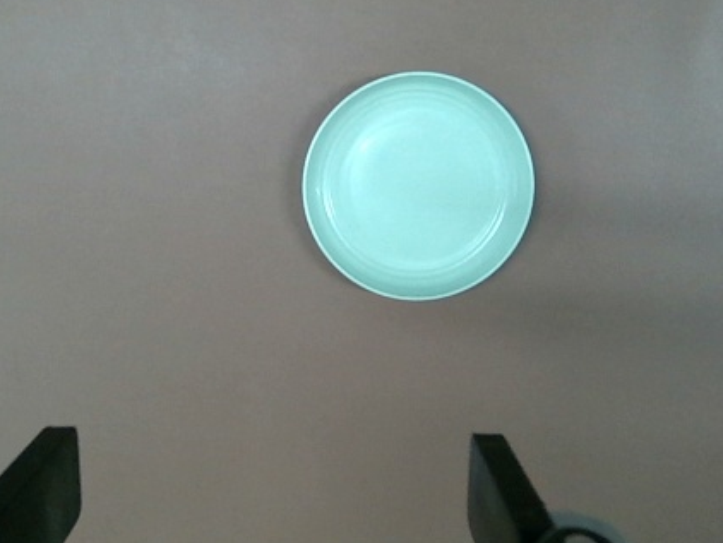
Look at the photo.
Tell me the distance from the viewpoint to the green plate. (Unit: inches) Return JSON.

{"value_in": 23.6}

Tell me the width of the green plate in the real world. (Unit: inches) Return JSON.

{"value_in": 7.8}

